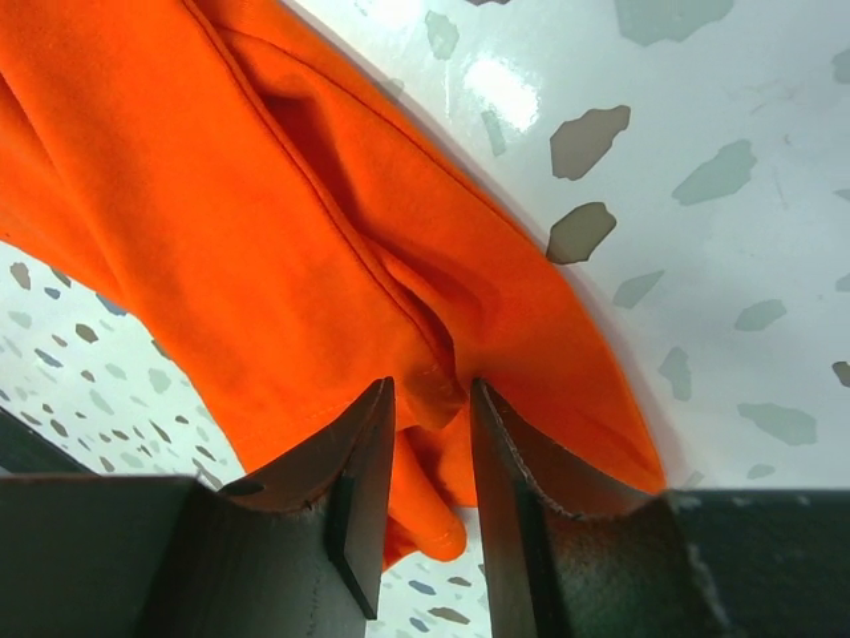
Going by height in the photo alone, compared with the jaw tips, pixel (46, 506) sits lower.
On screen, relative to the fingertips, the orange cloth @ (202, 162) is higher.
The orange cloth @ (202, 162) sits 87 millimetres from the gripper's fingertips.
